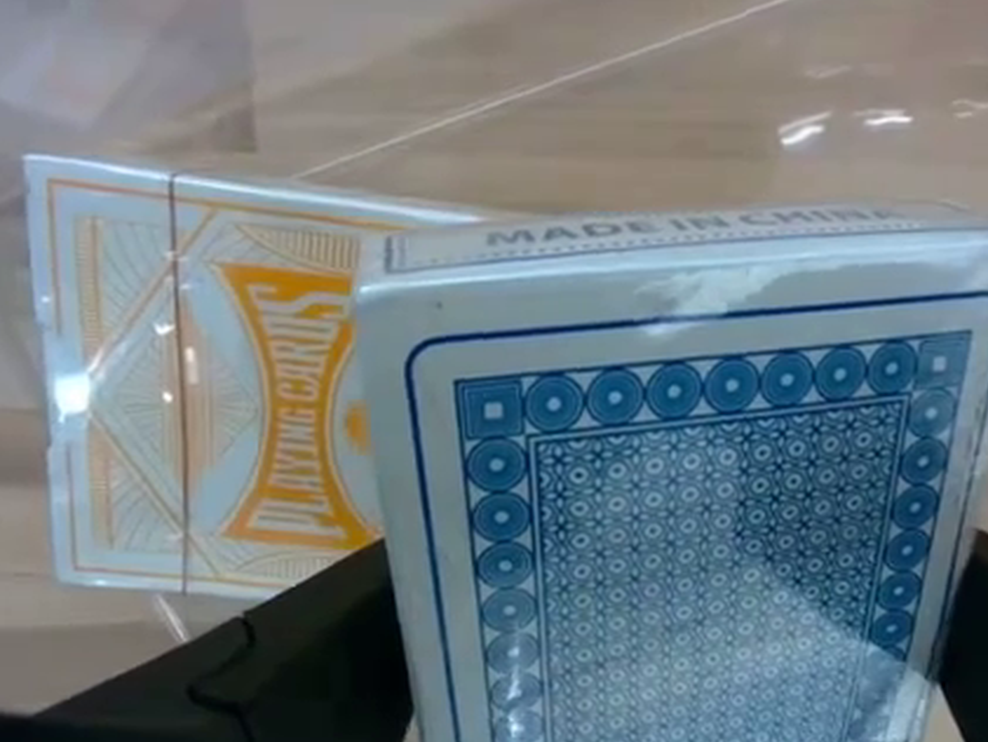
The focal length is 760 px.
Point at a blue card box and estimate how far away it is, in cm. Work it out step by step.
Position in the image: (693, 527)
Opposite edges: (383, 518), (975, 518)
Size in pixels = 975 - 383 = 592 px
Actual size ≈ 6.2 cm
Distance from the camera = focal length * actual size / size in pixels = 760 * 6.2 / 592 = 8.0 cm
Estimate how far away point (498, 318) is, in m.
0.065
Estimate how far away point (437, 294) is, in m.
0.063
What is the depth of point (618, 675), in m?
0.084
